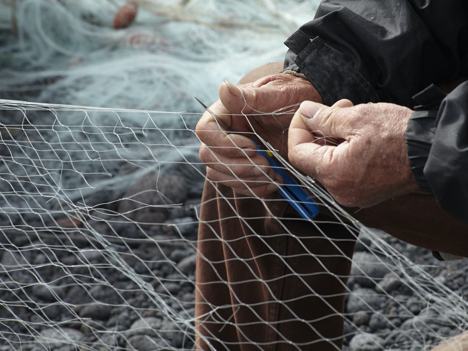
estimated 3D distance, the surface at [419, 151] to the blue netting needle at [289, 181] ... 15.5 cm.
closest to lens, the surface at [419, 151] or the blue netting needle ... The surface at [419, 151].
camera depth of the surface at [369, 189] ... 66.7 cm.
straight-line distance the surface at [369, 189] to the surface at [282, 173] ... 10.9 cm.
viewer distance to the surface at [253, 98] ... 76.9 cm.
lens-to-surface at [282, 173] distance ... 75.2 cm.
